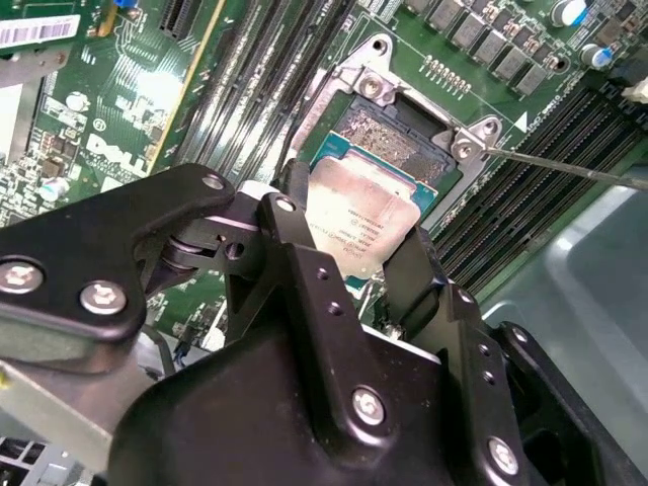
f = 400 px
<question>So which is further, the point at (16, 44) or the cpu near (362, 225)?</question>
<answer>The cpu near (362, 225)</answer>
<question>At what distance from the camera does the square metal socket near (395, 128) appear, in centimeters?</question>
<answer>About 16.4 centimeters</answer>
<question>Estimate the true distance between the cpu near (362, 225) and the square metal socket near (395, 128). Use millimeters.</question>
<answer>About 44 millimeters</answer>
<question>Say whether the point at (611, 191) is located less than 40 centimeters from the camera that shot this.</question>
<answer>Yes</answer>
